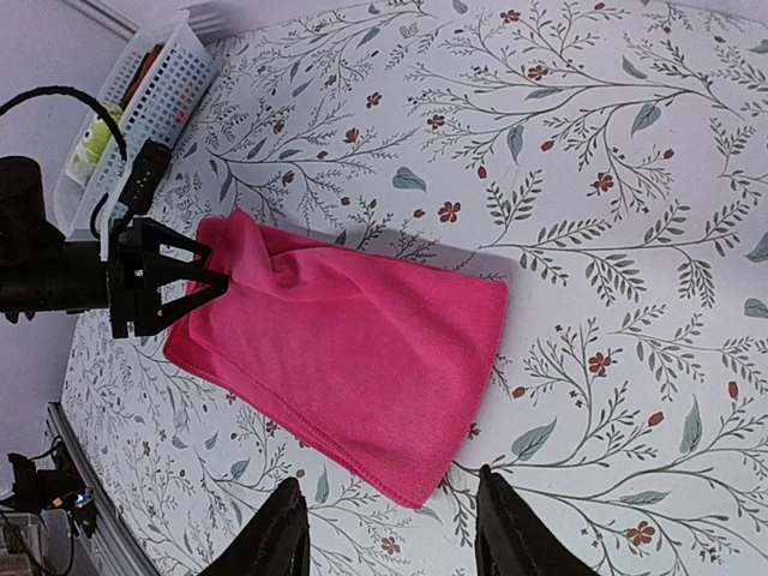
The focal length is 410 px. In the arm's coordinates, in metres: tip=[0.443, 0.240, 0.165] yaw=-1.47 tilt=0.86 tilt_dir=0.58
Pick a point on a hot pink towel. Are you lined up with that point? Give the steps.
Hot pink towel: at (366, 353)
Spot straight below the gripper: (515, 437)
Error right in the picture ≈ -0.093 m
Error up in the picture ≈ 0.059 m
Picture right, in the arm's axes = (cos(yaw), sin(yaw)) = (cos(-1.47), sin(-1.47)) = (0.101, -0.995)
Picture up, in the arm's axes = (-sin(yaw), cos(yaw)) = (0.995, 0.101)
Move = error right × picture right + error up × picture up = -0.093 × (0.101, -0.995) + 0.059 × (0.995, 0.101) = (0.049, 0.098) m
Target = tip + move = (0.443, 0.240) + (0.049, 0.098) = (0.492, 0.338) m
Distance to move = √(0.049² + 0.098²) = 0.110 m
Lined up (within 0.02 m)? 0.110 ≥ 0.02, so no
